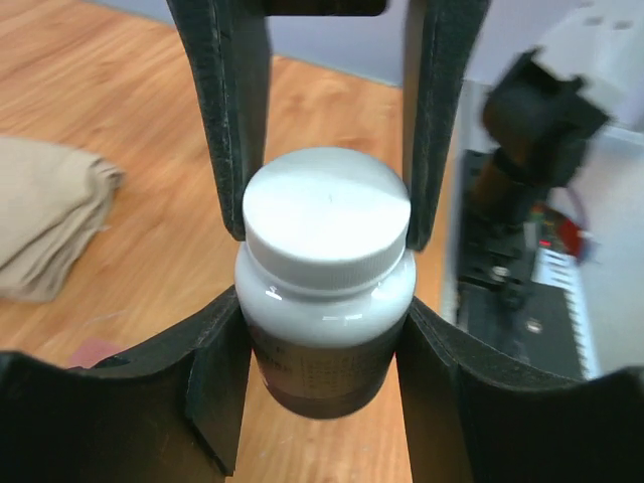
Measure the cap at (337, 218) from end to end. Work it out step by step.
Physical size ≈ 3.5 cm
Endpoints: (245, 218), (409, 218)
Size in the image = 409 - 245 = 164 px
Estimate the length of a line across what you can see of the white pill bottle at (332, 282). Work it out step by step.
Physical size ≈ 4.5 cm
Endpoints: (235, 282), (415, 282)
Size in the image = 415 - 235 = 180 px
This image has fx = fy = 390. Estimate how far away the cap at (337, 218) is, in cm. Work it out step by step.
Depth = focal length * physical size / size in the image = 390 * 3.5 / 164 = 8.3 cm
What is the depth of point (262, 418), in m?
0.246
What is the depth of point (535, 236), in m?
0.386
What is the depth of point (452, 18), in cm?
7.6
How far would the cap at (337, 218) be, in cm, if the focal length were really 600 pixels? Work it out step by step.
Depth = focal length * physical size / size in the image = 600 * 3.5 / 164 = 12.8 cm
